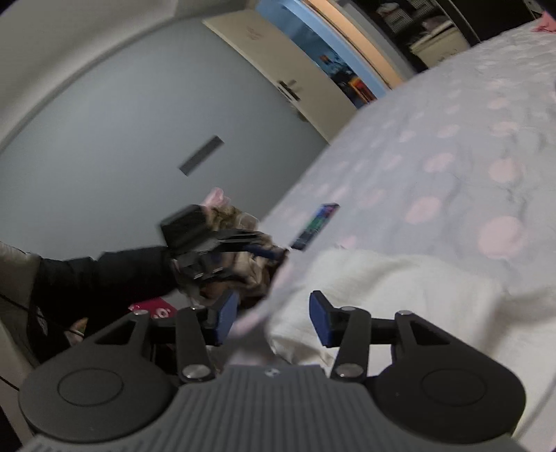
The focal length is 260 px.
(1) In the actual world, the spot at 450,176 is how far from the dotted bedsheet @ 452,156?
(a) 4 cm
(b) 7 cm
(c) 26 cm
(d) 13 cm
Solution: b
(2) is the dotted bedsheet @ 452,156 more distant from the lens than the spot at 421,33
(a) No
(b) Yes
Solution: a
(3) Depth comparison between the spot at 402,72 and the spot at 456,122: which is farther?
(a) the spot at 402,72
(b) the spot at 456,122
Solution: a
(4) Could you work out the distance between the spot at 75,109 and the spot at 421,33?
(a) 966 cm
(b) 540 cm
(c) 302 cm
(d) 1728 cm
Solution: c
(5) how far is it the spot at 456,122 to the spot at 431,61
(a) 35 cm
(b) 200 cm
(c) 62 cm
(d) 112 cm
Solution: b
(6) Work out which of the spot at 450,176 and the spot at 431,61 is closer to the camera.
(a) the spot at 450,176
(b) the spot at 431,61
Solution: a
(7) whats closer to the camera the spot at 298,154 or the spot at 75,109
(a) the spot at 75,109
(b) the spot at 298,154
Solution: a
